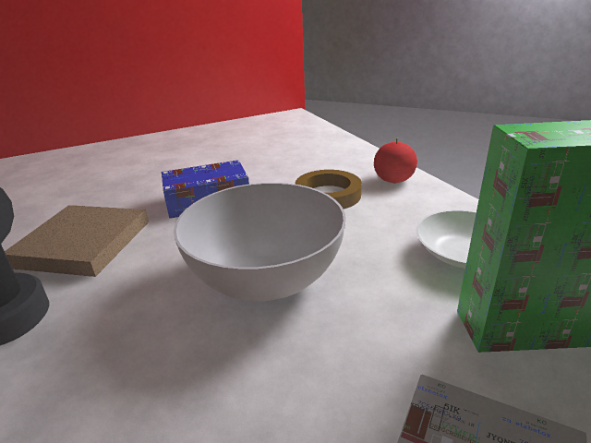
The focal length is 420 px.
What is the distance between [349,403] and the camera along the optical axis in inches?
14.62

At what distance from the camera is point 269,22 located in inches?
42.33

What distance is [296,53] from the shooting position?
1141 mm

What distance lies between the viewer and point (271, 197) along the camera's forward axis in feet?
1.914

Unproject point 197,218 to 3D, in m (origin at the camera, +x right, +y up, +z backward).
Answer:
(-0.125, 0.004, -0.538)

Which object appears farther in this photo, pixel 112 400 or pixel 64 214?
pixel 64 214

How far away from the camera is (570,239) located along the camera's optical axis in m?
0.350

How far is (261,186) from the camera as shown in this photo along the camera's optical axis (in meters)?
0.579

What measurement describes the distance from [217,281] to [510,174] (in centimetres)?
28.5

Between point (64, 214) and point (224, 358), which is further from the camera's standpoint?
point (64, 214)

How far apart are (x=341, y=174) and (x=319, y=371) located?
1.340 ft

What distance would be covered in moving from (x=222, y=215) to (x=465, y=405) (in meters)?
0.362

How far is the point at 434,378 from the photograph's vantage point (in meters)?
0.373

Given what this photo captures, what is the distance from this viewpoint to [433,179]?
763mm

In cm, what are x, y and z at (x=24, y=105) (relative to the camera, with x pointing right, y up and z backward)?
(-59.7, 25.5, -93.1)

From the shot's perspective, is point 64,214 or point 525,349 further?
point 64,214

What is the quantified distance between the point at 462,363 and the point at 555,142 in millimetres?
216

